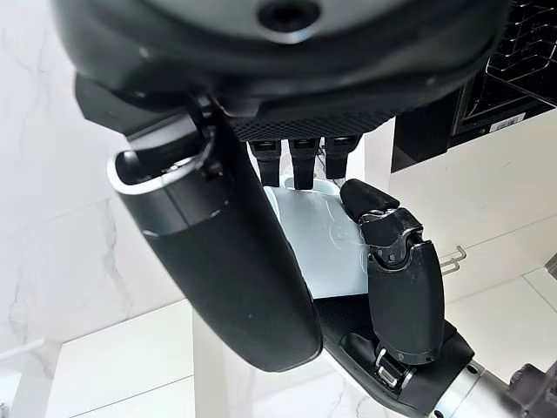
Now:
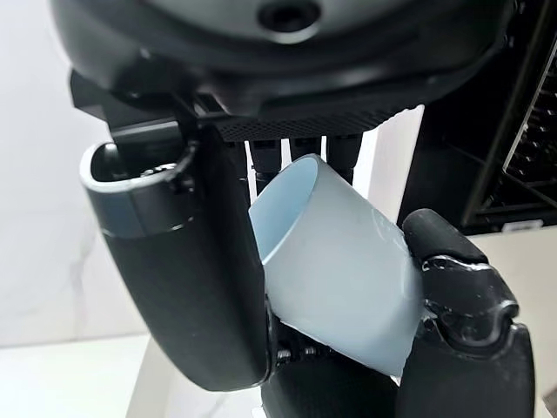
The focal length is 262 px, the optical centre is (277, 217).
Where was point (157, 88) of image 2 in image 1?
on the gripper
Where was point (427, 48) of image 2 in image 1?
on the gripper
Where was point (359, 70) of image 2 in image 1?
on the gripper
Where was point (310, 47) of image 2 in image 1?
on the gripper
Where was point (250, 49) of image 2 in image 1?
on the gripper
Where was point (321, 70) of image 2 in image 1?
on the gripper
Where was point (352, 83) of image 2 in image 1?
on the gripper
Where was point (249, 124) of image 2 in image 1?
on the gripper
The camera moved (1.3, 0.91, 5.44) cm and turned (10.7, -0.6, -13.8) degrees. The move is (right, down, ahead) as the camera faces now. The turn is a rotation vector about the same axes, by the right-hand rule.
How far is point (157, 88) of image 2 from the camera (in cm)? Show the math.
Match in image 1: it moves with the camera, so can't triangulate
Depth ≈ 4.7 cm
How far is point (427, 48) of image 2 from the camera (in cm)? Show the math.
Match in image 1: it moves with the camera, so can't triangulate
Depth ≈ 4.4 cm
